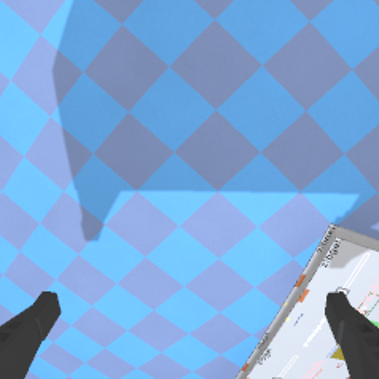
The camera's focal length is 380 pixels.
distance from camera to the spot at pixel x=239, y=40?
9.8 centimeters

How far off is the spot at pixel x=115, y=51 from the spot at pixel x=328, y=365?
13.8 centimeters

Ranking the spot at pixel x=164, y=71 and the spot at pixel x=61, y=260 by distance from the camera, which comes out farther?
The spot at pixel x=61, y=260

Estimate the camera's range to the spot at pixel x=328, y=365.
13.6 centimeters

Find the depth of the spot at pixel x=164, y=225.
12.5 centimeters

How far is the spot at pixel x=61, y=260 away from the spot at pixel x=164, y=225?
4.4 centimeters

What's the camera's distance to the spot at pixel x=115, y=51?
10.2 centimeters

